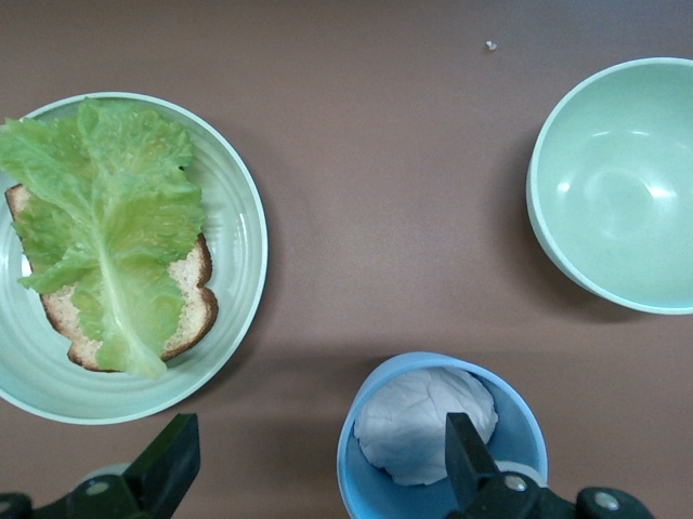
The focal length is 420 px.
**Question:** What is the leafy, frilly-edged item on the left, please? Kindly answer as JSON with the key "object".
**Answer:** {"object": "lettuce leaf"}

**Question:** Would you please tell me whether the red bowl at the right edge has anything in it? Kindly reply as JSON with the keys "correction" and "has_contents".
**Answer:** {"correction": "The bowl at the right edge is pale green, not red.", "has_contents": false}

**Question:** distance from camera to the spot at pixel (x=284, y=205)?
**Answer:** 275 mm.

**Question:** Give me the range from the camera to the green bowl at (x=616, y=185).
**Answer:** 257 mm.

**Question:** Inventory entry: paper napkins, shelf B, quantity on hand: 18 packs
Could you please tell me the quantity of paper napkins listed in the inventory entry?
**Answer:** 18 packs

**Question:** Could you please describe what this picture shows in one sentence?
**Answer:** A slice of bread topped with a lettuce leaf sits on a pale green plate, with an empty pale green bowl and a blue container holding something white nearby on a brown surface, and dark gripper fingers at the bottom edge.

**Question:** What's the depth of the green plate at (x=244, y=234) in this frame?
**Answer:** 264 mm.

